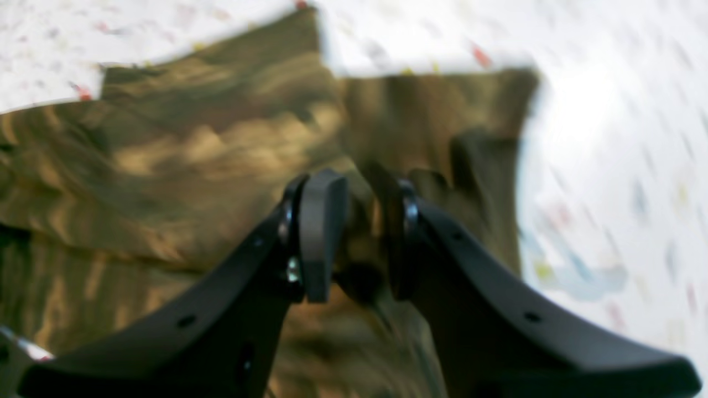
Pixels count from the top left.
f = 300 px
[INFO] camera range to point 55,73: 0.244 m
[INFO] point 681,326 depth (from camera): 0.164 m
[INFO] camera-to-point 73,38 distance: 0.245 m
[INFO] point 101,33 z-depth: 0.242 m
